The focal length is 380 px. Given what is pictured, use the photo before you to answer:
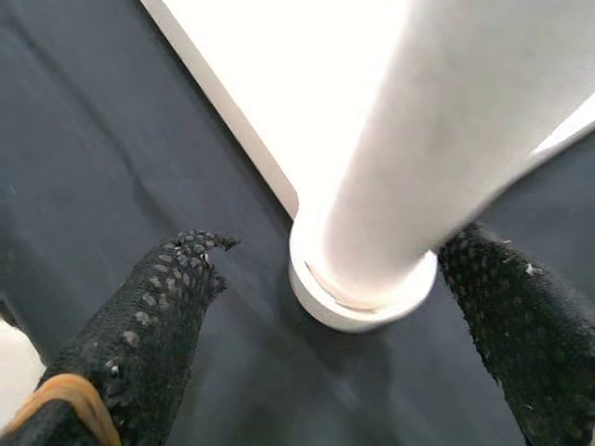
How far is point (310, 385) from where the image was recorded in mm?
145

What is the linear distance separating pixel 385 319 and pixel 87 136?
6.81 inches

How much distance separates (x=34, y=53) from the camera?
207 mm

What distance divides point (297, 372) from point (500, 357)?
9.0 cm

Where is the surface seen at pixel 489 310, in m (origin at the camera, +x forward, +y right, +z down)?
(0.078, 0.040, 0.019)

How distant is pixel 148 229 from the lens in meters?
0.17

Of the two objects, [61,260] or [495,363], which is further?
[61,260]

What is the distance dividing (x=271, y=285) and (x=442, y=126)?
0.373ft

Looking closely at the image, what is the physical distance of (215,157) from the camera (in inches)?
7.42

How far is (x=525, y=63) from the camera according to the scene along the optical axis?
1.89 inches

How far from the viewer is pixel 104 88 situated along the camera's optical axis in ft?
0.66

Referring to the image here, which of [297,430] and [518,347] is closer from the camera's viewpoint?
[518,347]

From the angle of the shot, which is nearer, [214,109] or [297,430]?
[297,430]

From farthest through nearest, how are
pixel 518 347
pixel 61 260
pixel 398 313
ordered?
pixel 61 260 > pixel 398 313 > pixel 518 347

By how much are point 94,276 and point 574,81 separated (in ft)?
0.58

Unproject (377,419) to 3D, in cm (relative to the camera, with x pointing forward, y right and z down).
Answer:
(14.0, 3.0, 7.6)

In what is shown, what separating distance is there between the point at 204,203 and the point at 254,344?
6.9 centimetres

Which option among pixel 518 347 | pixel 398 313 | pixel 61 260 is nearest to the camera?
pixel 518 347

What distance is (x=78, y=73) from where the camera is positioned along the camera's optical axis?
0.20 m

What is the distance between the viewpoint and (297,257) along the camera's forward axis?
115mm

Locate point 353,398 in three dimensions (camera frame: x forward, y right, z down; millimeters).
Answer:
(144, 21, 69)

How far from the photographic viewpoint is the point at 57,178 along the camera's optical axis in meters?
0.18
